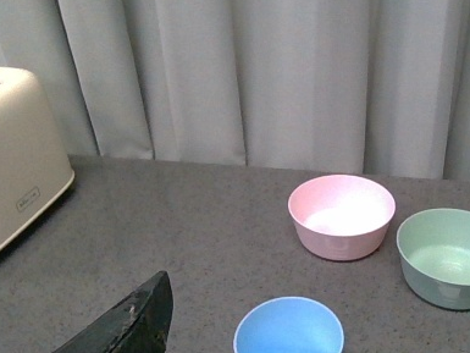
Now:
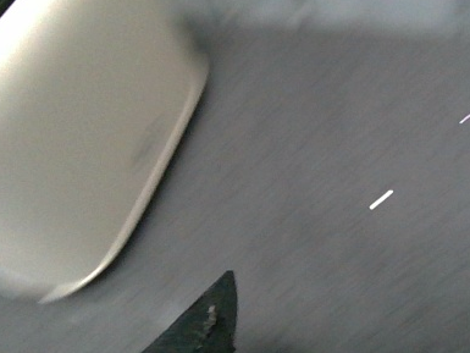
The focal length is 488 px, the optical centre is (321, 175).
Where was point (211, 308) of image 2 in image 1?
on the gripper
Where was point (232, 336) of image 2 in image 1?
on the gripper
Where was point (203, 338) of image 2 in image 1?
on the gripper
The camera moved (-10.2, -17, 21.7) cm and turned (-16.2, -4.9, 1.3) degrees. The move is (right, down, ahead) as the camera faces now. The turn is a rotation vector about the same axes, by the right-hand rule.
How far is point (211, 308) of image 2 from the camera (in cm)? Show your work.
In image 1: it moves with the camera, so can't triangulate
Depth by eye: about 8.7 cm
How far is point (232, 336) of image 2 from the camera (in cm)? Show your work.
In image 1: it moves with the camera, so can't triangulate
Depth by eye: about 8.0 cm
